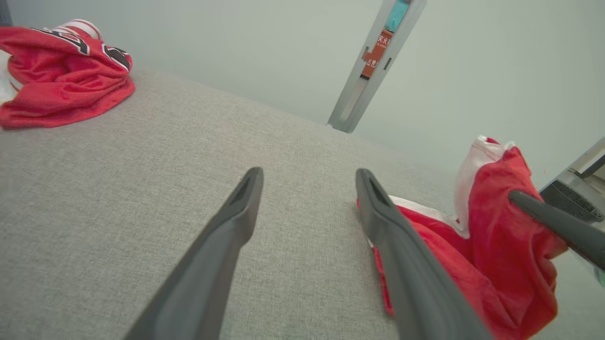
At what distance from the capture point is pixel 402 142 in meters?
0.828

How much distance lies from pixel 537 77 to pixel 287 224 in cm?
93.3

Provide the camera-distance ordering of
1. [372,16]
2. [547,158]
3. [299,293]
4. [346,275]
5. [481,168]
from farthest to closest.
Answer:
[547,158]
[372,16]
[481,168]
[346,275]
[299,293]

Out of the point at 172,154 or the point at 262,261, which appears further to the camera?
the point at 172,154

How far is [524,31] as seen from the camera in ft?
1.992

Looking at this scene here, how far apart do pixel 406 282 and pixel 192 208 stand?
0.203 metres

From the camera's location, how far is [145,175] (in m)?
0.224

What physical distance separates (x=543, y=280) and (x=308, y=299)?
19.3cm

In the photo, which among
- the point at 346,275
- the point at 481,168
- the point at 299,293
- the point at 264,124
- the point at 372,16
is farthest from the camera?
the point at 372,16

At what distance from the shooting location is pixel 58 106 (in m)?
0.227

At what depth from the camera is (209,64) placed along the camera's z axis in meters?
0.669

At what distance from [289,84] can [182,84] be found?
1.201 feet

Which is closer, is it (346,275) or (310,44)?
(346,275)

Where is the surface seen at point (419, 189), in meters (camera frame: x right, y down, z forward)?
(0.195, 0.046, 0.383)

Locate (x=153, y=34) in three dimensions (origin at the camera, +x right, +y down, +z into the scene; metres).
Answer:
(-0.411, -0.353, 0.618)

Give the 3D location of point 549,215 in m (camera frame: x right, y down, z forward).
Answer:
(0.203, 0.044, 0.178)

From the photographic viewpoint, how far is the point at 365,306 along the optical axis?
0.670ft

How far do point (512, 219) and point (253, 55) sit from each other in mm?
665

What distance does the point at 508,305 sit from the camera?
19.3cm

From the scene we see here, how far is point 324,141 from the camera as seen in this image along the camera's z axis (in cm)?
40.0

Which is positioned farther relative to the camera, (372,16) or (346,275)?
(372,16)

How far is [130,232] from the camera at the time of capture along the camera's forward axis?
0.183 meters

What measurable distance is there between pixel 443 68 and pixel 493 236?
0.616 metres
